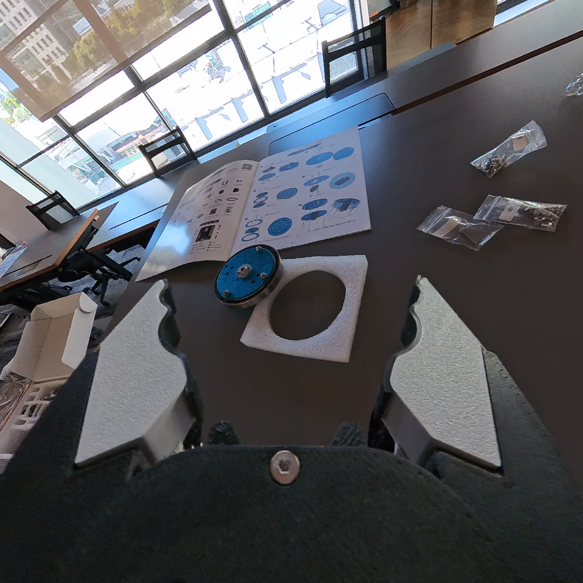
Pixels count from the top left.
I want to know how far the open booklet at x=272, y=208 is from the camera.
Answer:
around 415 mm
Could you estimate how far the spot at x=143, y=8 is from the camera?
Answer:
around 2441 mm
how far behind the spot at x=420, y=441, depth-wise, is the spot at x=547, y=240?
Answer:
around 158 mm
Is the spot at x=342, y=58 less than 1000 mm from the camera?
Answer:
no
